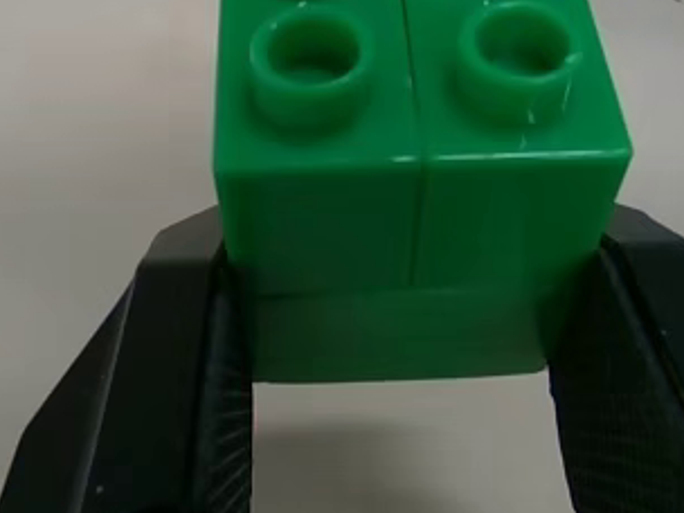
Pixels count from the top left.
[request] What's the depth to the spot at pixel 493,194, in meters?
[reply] 0.073 meters
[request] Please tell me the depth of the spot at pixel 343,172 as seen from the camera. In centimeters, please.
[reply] 7.1 centimeters
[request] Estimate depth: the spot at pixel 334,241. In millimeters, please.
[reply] 78 millimeters
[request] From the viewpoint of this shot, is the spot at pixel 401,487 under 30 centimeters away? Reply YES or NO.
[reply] YES
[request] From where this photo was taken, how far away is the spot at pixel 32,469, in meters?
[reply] 0.065 meters
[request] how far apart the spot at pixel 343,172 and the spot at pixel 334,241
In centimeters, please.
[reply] 0.9 centimeters
